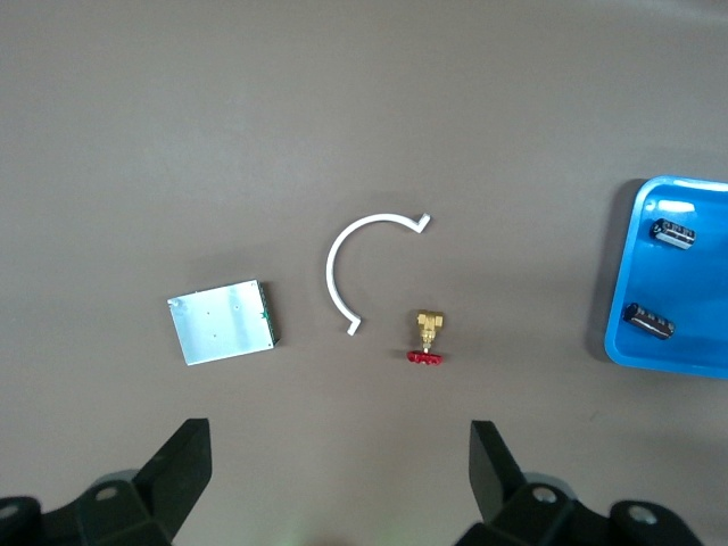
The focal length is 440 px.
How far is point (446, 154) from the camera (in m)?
0.605
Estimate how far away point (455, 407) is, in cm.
66.1
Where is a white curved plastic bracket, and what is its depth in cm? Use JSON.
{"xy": [418, 226], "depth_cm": 59.9}
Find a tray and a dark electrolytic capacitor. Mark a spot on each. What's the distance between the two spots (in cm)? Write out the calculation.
Tray: pixel (678, 283), depth ≈ 62.0 cm
Dark electrolytic capacitor: pixel (635, 315), depth ≈ 60.2 cm
Difference in the image plane ≈ 8.5 cm
Depth difference = 62.0 − 60.2 = 1.8 cm
Distance = √(difference in the image plane² + depth difference²) = √(8.5² + 1.8²) = 8.7 cm
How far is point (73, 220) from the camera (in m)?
0.629
